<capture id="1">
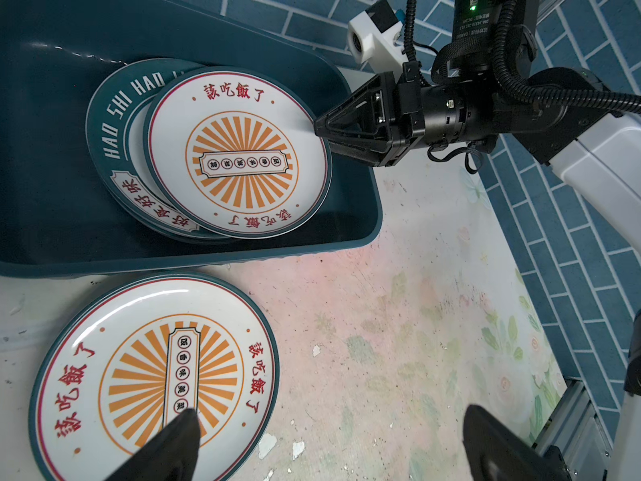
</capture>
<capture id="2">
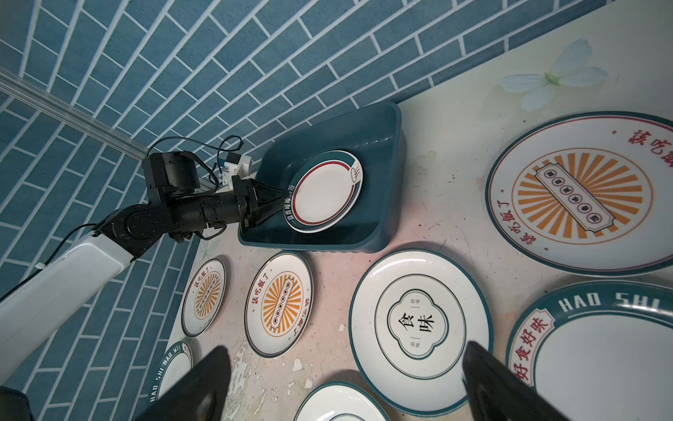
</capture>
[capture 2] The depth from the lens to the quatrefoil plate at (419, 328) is 31 cm.
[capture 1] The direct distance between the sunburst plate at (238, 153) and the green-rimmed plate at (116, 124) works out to 11 cm.
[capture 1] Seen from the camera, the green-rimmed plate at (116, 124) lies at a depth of 26 cm.
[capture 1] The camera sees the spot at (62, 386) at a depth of 20 cm.
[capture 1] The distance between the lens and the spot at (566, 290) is 59 cm.
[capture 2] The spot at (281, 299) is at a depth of 46 cm.
